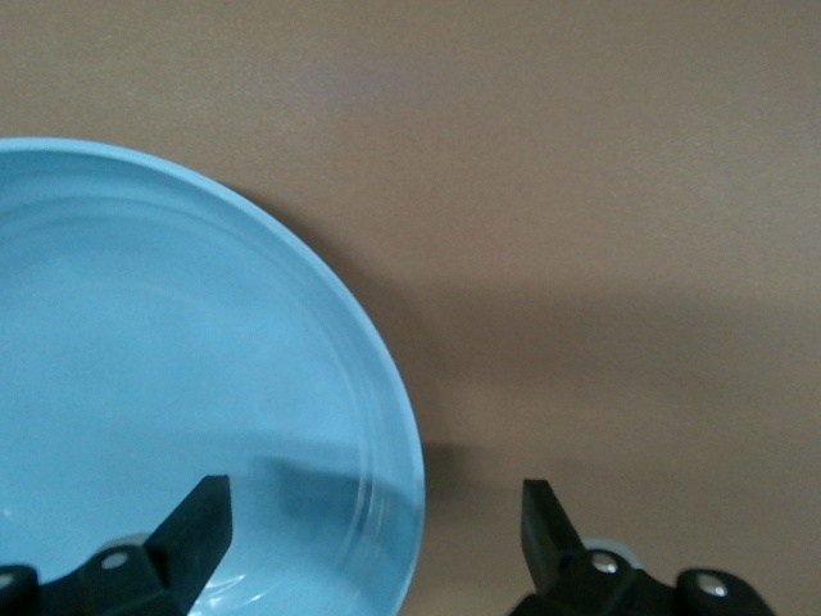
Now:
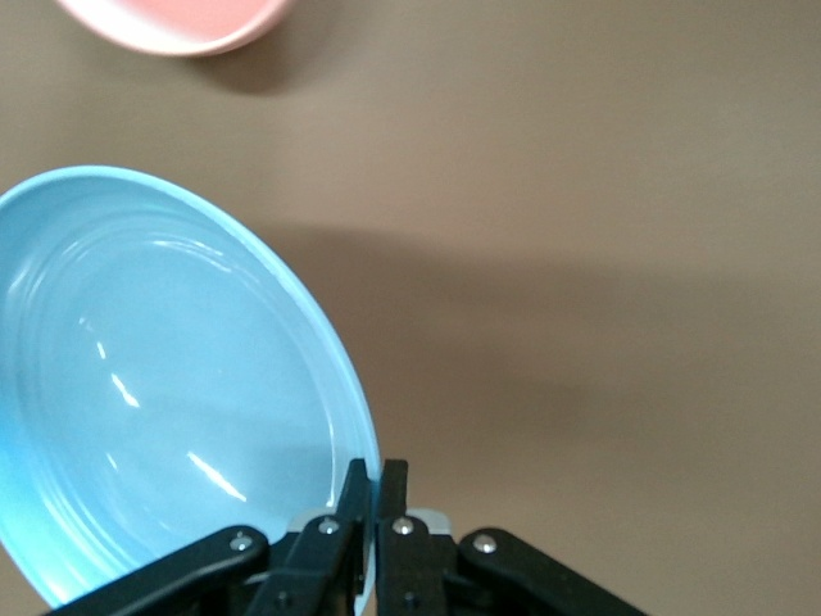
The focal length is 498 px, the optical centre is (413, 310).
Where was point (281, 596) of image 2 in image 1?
on the gripper
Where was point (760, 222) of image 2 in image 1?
[607, 99]
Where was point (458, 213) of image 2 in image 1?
out of view
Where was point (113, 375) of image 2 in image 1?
out of view
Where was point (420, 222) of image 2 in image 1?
out of view
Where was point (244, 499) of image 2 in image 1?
out of view
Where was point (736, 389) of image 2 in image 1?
[581, 449]
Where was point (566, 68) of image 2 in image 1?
out of view
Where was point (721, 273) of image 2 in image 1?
[534, 207]
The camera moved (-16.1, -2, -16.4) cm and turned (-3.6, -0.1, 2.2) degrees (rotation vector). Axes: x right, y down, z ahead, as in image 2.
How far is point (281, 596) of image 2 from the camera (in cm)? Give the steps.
Match in image 1: it moves with the camera, so can't triangulate
Depth by eye ~ 8.7 cm
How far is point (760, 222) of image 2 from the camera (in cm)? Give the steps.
Match in image 1: (607, 99)
Lens distortion: small
Without the rotation = (607, 99) rotated by (3.6, 0.1, -2.2) degrees = (605, 53)
Disparity in y = 53 - 222 = -169 px
Pixels from centre = 53 - 310 = -257 px
Depth = (focal length * move down - pixels from centre * move ahead) / disparity = (498 * (-2) - (-257) * (-16.4)) / (-169) = (-996 - 4214.8) / (-169) = -5210.8 / (-169) = 30.8 cm
